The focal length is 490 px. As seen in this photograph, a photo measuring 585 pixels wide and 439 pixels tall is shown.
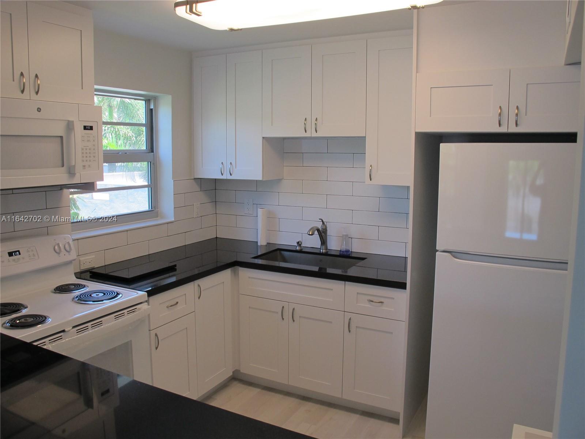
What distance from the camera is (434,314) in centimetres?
253

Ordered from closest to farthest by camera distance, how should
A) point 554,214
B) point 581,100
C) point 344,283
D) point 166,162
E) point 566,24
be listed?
point 581,100 < point 566,24 < point 554,214 < point 344,283 < point 166,162

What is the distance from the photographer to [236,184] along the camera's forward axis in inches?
153

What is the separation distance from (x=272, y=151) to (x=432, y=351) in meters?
1.77

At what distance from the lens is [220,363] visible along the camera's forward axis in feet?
10.6

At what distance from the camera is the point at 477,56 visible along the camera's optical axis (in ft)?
7.77

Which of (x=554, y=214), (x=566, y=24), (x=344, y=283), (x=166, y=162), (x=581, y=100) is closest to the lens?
(x=581, y=100)

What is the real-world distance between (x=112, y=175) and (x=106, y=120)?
360 mm

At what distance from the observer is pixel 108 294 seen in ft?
7.98

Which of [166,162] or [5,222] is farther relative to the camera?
[166,162]

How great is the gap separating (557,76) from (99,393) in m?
2.24

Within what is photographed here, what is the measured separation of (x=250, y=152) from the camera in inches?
136

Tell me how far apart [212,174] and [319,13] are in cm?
207

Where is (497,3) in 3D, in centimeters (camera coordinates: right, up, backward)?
(97, 102, -229)

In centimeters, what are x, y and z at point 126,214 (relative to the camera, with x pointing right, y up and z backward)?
(-114, 3, -334)

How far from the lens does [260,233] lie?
3709 mm

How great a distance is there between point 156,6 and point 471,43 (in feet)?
5.16

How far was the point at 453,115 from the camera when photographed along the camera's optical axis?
7.93 ft

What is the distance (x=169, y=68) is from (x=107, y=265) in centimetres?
144

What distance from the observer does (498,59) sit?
7.64ft

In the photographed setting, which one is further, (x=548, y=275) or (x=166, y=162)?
(x=166, y=162)

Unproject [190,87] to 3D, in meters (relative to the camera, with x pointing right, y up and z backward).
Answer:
(-0.77, 0.99, -3.65)

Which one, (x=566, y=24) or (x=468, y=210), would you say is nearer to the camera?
(x=566, y=24)
